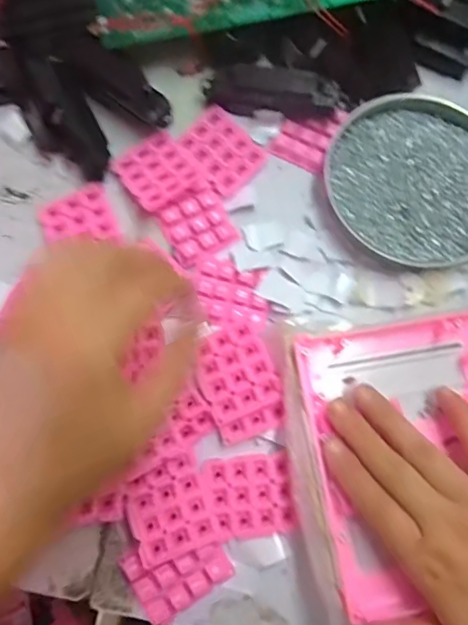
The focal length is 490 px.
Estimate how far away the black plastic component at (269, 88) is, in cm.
37.8
